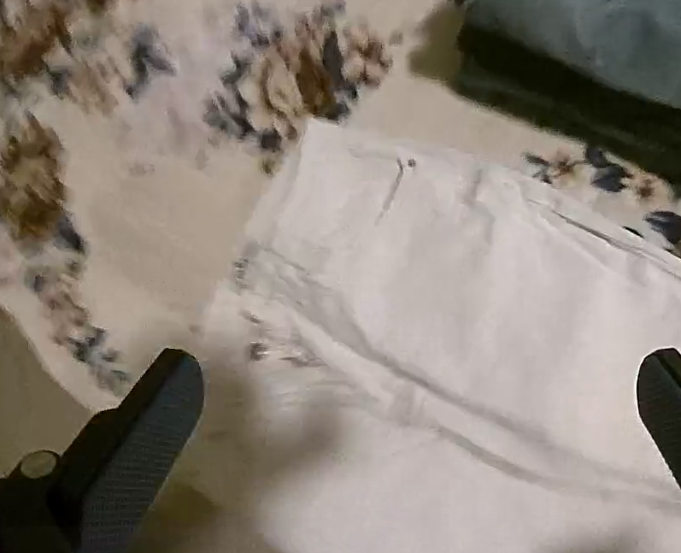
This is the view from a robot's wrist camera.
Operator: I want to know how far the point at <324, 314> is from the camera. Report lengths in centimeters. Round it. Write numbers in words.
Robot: Forty-five centimetres.
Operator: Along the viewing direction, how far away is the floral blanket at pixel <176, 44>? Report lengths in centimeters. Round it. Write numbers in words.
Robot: Fifty-five centimetres.
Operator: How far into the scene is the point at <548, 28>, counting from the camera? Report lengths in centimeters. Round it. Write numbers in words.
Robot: Thirty-three centimetres.
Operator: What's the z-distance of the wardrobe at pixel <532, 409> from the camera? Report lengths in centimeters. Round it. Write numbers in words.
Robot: No wardrobe in view.
